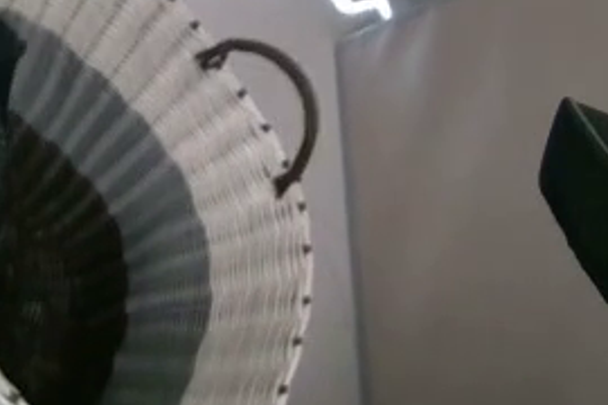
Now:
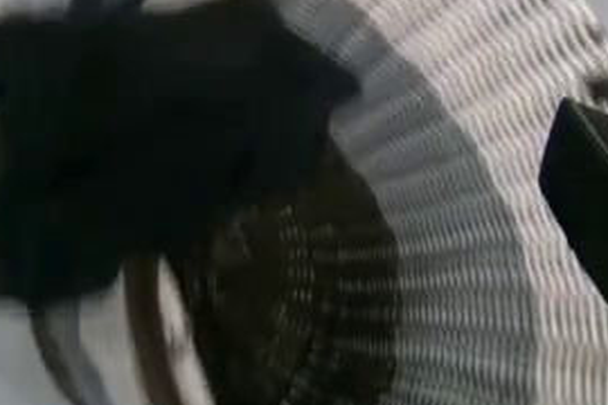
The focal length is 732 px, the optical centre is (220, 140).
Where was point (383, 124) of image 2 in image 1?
[92, 129]
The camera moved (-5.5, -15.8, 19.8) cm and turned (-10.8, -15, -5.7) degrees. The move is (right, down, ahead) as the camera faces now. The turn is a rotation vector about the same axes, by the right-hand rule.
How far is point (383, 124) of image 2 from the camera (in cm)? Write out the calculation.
Match in image 1: (92, 129)
Lens distortion: small
Without the rotation = (92, 129) rotated by (10.8, 15, 5.7) degrees = (293, -14)
Shift in y = -14 - 124 = -138 px
Pixels from centre = -14 - 140 = -154 px
Depth = (focal length * move down - pixels from centre * move ahead) / shift = (732 * (-15.8) - (-154) * 19.8) / (-138) = (-11565.6 - (-3049.2)) / (-138) = -8516.4 / (-138) = 61.7 cm
